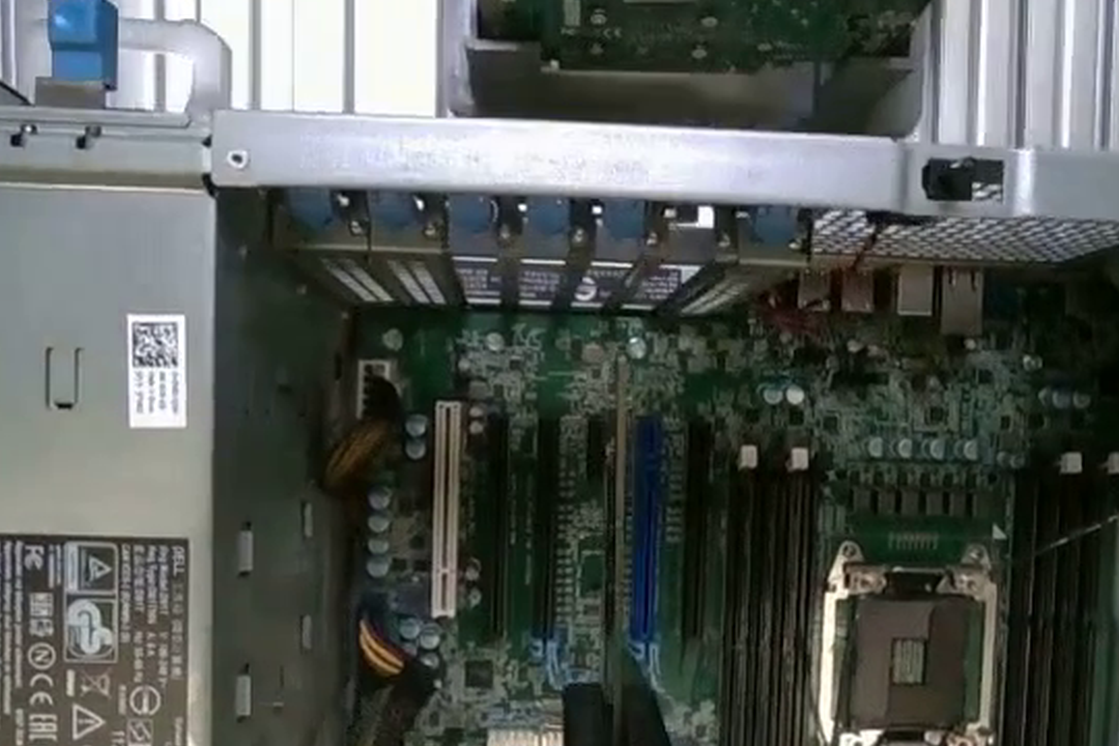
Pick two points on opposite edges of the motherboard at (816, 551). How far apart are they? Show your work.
True size ~ 31.3 cm
Edge pixels: (361, 522), (1095, 570)
Size in pixels = sqrt((1095 - 361)**2 + (570 - 522)**2) = 736 px
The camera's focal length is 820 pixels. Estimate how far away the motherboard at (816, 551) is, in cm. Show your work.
Distance from the camera = focal length * true size / size in pixels = 820 * 31.3 / 736 = 34.9 cm
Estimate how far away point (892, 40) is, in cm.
31.0
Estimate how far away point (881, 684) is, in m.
0.347
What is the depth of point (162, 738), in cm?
19.2
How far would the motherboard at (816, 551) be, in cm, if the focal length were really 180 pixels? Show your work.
Distance from the camera = focal length * true size / size in pixels = 180 * 31.3 / 736 = 7.7 cm
